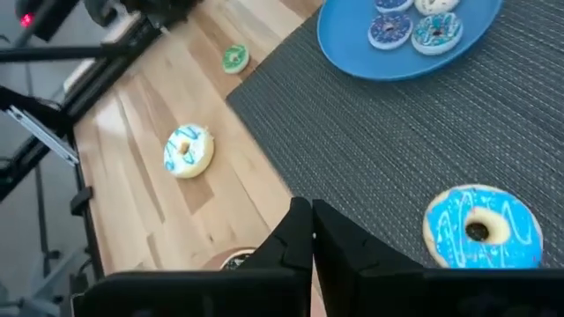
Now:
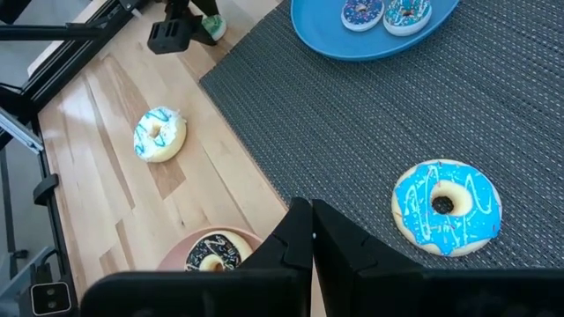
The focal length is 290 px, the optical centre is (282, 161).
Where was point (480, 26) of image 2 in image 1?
[516, 44]
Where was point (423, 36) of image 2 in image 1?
[455, 56]
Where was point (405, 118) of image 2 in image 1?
[436, 139]
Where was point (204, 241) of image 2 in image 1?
[234, 260]
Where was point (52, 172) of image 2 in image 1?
[87, 184]
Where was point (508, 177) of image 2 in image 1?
[549, 204]
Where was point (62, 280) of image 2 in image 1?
hidden
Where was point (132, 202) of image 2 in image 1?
[162, 216]
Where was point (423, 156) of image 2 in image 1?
[455, 179]
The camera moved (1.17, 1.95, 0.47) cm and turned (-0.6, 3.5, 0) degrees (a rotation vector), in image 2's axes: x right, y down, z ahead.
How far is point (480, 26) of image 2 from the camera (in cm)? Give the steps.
Match in image 1: (516, 44)
Lens distortion: small
Corrected for the turn = (516, 44) rotated by (0.6, -3.5, 0) degrees = (489, 46)
Parallax in y = 46 - 26 = 20 px
Pixels from centre = 46 - 161 = -115 px
Depth = (focal length * move down - pixels from centre * move ahead) / parallax = (290 * 1.95 - (-115) * 0.47) / 20 = (565.5 - (-54.05)) / 20 = 619.55 / 20 = 31.0 cm
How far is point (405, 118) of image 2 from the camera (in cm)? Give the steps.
Match in image 1: (436, 139)
Lens distortion: small
Corrected for the turn = (436, 139) rotated by (0.6, -3.5, 0) degrees = (414, 137)
Parallax in y = 137 - 118 = 19 px
Pixels from centre = 137 - 161 = -24 px
Depth = (focal length * move down - pixels from centre * move ahead) / parallax = (290 * 1.95 - (-24) * 0.47) / 19 = (565.5 - (-11.28)) / 19 = 576.78 / 19 = 30.4 cm
